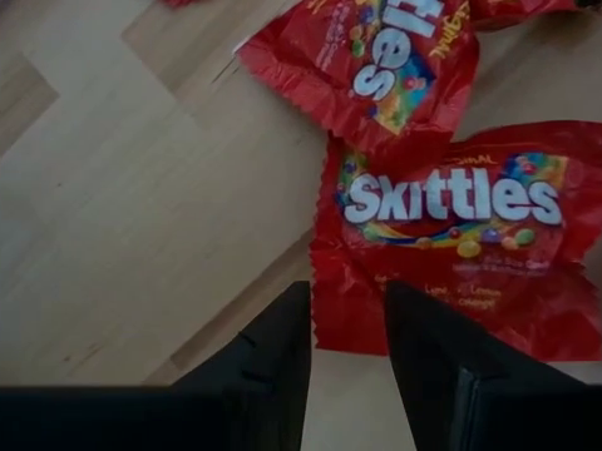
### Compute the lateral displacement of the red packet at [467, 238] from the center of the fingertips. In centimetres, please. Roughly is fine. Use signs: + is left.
-3

